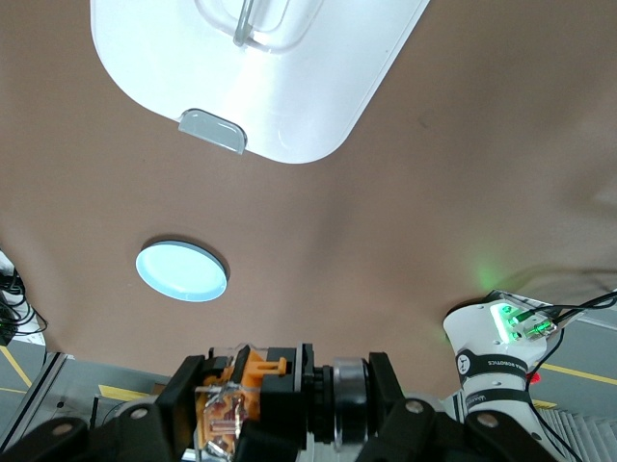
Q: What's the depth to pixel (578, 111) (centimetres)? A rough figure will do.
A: It's roughly 47 centimetres from the lens.
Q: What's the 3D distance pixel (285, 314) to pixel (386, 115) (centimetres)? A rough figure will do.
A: approx 54 centimetres
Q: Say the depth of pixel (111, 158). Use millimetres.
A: Maybe 586 millimetres.
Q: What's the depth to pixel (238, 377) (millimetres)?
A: 134 millimetres or so.
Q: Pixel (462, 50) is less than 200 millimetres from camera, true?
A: no
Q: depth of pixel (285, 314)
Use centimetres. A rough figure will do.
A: Approximately 87 centimetres.
